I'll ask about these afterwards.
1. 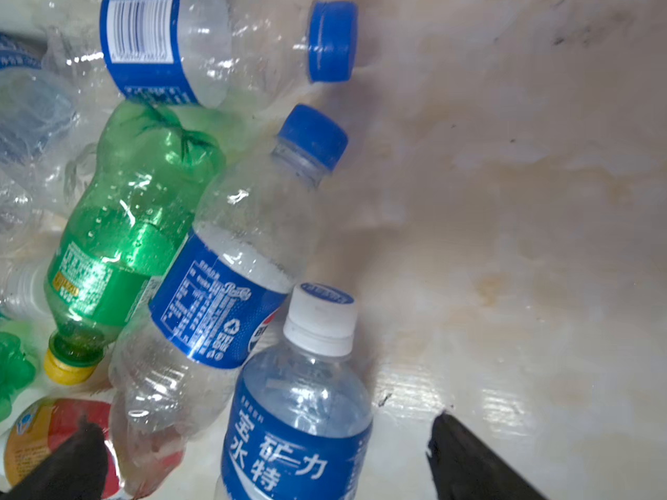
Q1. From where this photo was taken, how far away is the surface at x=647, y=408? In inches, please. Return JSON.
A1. {"answer_in": 6.9}

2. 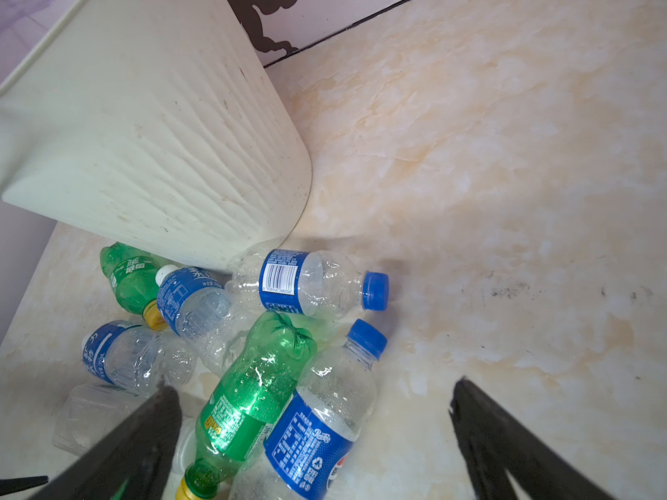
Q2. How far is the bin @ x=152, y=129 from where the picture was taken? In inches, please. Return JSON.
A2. {"answer_in": 6.7}

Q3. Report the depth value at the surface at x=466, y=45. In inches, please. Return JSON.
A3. {"answer_in": 13.2}

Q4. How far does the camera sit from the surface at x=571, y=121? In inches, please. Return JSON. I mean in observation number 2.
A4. {"answer_in": 10.3}

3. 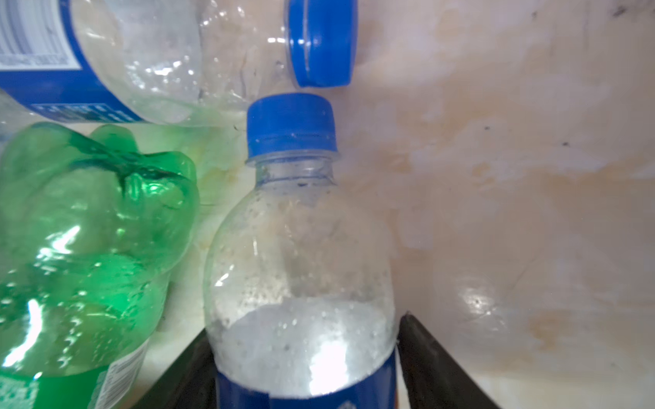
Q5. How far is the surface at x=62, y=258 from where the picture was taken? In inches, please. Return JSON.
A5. {"answer_in": 3.1}

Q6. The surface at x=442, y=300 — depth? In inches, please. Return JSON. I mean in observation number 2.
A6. {"answer_in": 9.8}

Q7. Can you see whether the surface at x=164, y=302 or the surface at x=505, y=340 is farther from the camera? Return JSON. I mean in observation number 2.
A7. {"answer": "surface at x=164, y=302"}

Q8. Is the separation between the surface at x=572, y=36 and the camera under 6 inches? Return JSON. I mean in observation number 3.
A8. {"answer": true}

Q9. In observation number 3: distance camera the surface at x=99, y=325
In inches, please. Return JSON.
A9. {"answer_in": 3.5}

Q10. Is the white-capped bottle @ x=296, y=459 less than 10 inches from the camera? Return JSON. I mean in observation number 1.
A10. {"answer": true}

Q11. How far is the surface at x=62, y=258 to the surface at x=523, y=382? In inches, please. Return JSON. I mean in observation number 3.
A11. {"answer_in": 6.6}

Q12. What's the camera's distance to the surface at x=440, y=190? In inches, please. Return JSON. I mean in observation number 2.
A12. {"answer_in": 11.2}

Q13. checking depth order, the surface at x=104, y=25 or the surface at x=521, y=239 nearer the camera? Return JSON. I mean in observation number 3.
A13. {"answer": "surface at x=104, y=25"}

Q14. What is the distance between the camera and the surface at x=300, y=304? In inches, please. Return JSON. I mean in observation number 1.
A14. {"answer_in": 6.0}

